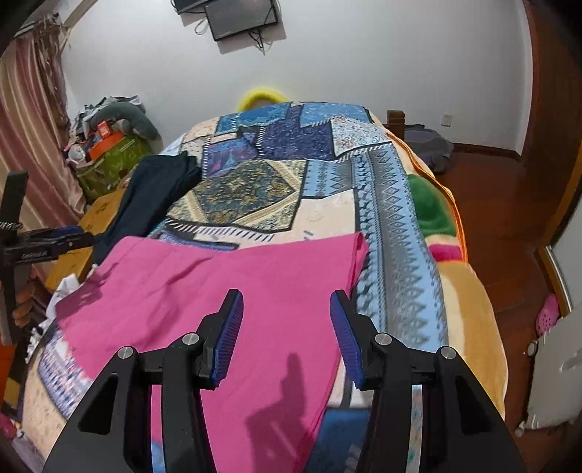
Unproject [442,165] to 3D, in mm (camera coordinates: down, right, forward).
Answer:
(-433, 922, 1110)

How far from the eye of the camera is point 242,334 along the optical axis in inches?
7.80

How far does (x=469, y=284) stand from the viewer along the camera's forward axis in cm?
17.4

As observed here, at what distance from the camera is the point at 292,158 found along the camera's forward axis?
1.669 feet

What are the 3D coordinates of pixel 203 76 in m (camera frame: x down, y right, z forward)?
(-1.066, -0.571, 1.147)

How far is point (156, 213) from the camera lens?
0.383 meters

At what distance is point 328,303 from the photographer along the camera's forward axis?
0.208 metres

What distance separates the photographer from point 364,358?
6.5 centimetres

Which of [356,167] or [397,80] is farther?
[397,80]

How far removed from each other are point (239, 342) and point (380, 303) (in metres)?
0.135

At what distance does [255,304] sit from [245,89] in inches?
57.39

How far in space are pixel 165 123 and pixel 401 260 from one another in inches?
72.28

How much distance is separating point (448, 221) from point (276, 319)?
26.0 centimetres

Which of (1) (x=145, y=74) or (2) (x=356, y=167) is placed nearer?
(2) (x=356, y=167)

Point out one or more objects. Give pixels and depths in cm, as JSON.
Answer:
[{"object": "bed", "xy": [383, 203], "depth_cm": 31.0}]

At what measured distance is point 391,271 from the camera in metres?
0.207

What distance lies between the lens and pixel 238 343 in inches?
7.51

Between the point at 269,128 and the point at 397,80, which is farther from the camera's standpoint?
the point at 397,80
